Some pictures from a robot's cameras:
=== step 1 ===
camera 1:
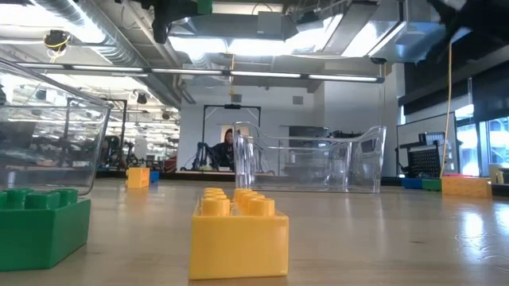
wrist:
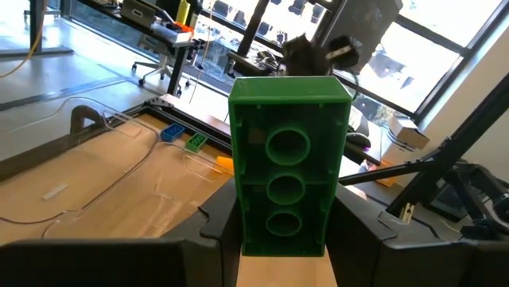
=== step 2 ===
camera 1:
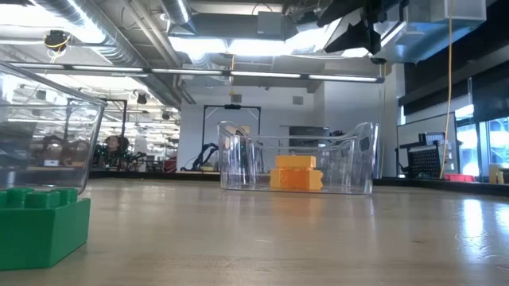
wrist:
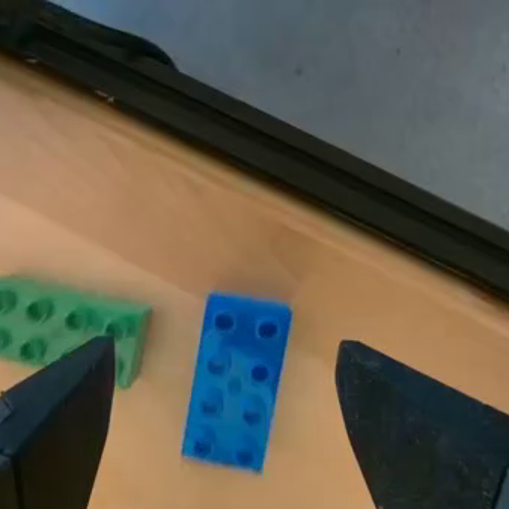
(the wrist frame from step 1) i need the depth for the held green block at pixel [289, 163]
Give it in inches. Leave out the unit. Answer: 3
